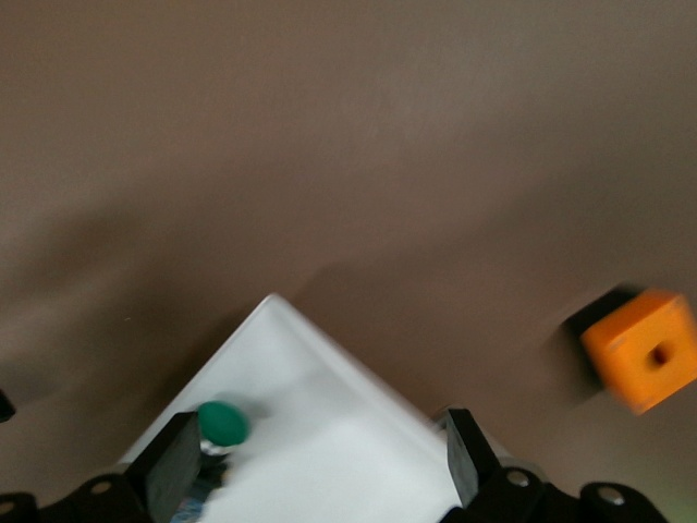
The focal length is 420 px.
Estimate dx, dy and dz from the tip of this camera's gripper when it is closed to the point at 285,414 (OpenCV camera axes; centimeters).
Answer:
(-4.1, 6.1, 17.3)

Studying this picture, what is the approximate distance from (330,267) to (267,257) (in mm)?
56

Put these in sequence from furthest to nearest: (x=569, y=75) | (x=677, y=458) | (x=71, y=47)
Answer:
(x=677, y=458) > (x=569, y=75) > (x=71, y=47)

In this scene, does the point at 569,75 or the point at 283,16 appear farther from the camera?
the point at 569,75

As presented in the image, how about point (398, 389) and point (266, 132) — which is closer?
point (266, 132)

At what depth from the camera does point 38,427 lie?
0.357 meters

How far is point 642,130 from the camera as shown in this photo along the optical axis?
0.397 m

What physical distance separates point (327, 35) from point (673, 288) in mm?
418

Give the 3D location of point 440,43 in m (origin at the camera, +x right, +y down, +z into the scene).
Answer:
(0.077, -0.189, 0.360)

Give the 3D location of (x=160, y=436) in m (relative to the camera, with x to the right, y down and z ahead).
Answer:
(-0.059, 0.053, 0.129)

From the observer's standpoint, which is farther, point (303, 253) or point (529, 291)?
point (529, 291)

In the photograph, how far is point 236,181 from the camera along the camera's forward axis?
1.164 feet

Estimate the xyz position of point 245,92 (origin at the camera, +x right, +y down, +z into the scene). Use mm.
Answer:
(-87, -141, 345)

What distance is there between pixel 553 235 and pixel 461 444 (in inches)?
12.91

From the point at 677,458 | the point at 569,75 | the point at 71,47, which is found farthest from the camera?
the point at 677,458

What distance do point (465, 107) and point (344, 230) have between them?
15.3cm

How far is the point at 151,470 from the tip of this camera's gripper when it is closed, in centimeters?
6.6

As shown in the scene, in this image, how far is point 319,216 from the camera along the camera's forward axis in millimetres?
369

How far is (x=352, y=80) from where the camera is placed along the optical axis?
355mm

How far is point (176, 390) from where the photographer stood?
368 mm

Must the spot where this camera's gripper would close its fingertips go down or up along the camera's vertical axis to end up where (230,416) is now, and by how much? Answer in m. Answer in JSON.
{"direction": "down", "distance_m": 0.046}

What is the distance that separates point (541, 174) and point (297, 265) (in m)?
0.240

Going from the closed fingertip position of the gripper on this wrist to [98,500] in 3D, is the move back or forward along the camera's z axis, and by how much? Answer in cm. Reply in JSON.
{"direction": "back", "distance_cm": 6.6}

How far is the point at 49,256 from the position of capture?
1.113 ft

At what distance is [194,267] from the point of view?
35.6cm

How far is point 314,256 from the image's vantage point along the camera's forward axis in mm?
374

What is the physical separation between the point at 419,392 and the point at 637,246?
0.260m
